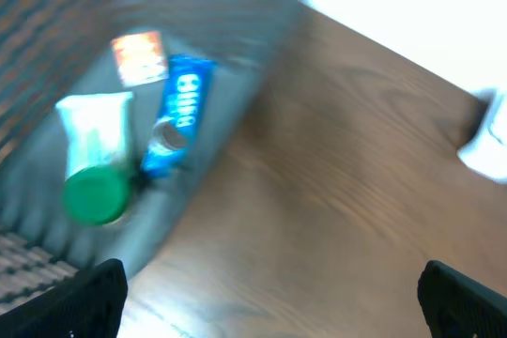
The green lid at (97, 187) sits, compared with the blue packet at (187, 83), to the left in the photo.
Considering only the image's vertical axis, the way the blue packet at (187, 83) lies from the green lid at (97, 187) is up.
